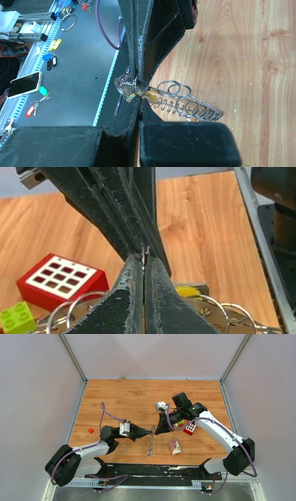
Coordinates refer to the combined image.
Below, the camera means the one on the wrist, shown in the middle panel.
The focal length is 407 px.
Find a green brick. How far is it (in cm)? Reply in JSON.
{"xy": [17, 317], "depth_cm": 43.4}
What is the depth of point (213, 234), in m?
0.58
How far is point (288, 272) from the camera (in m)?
0.48
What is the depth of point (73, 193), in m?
0.16
